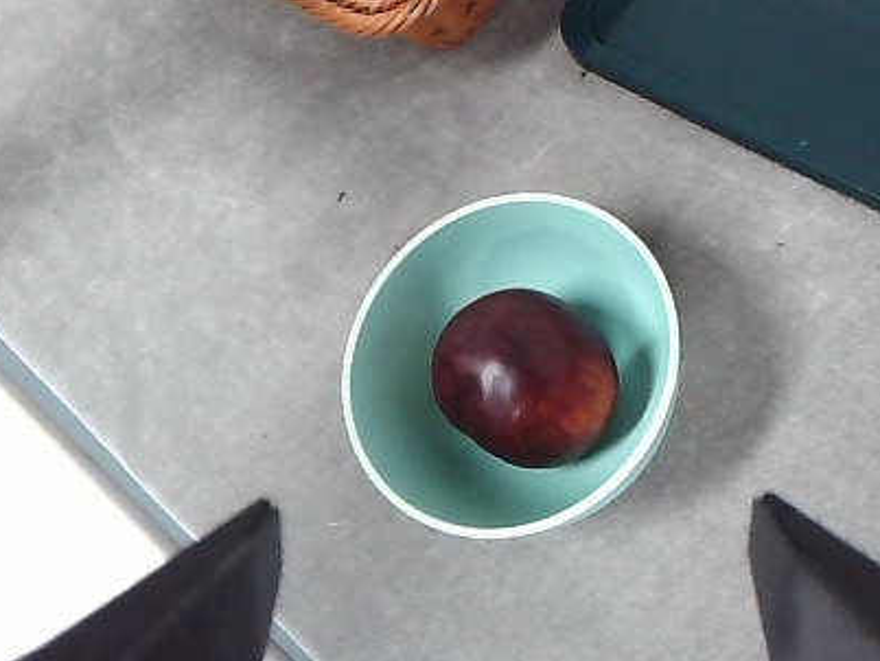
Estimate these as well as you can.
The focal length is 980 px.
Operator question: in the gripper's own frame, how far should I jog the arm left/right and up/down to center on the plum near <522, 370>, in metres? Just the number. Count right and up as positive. [0.003, -0.068]
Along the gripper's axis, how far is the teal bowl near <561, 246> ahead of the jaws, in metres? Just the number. 0.236
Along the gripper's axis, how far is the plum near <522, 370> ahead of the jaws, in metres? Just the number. 0.186
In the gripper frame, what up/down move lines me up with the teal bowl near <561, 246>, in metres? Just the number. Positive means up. -0.042
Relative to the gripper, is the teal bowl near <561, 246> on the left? no
